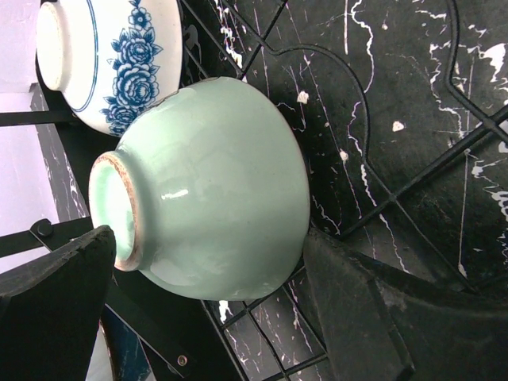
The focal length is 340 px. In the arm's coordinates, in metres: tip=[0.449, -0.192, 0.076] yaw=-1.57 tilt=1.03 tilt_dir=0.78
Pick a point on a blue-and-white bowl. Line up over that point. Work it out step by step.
Blue-and-white bowl: at (109, 44)
Going straight down, the gripper lands at: (208, 234)
Gap right in the image ~ -0.076 m
Gap up in the image ~ 0.088 m
Image right, in the arm's axes = (cos(yaw), sin(yaw)) = (cos(-1.57), sin(-1.57)) = (0.001, -1.000)
Image up, in the arm's axes = (-sin(yaw), cos(yaw)) = (1.000, 0.001)
Move = gap right * image right + gap up * image up = -0.076 * (0.001, -1.000) + 0.088 * (1.000, 0.001) = (0.088, 0.076) m
Goal = tip + move = (0.449, -0.192) + (0.088, 0.076) = (0.537, -0.116) m
Length of the move = sqrt(0.088**2 + 0.076**2) = 0.116 m
Lined up already (within 0.02 m)? 0.116 >= 0.02, so no
